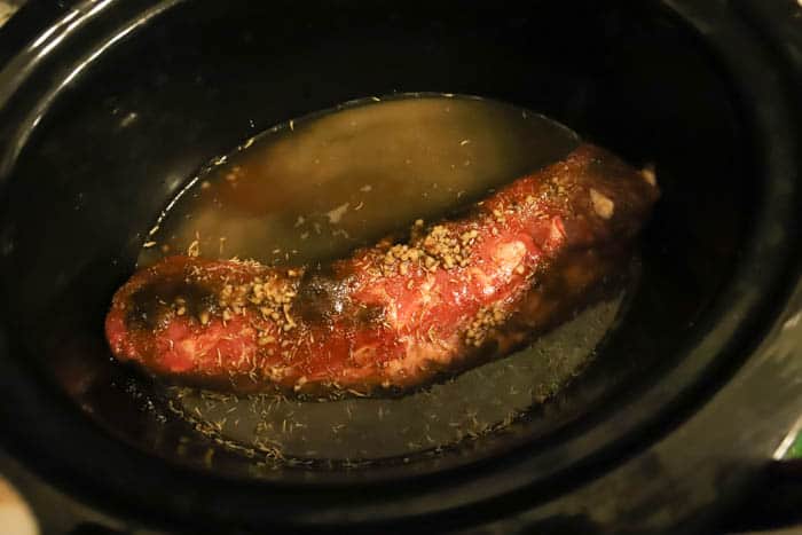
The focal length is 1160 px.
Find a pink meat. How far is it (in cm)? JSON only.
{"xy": [390, 291], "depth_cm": 48.9}
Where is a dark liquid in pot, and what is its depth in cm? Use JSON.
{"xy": [359, 209], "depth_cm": 56.4}
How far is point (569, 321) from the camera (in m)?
0.510
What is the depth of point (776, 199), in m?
0.418
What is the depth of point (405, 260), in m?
0.495
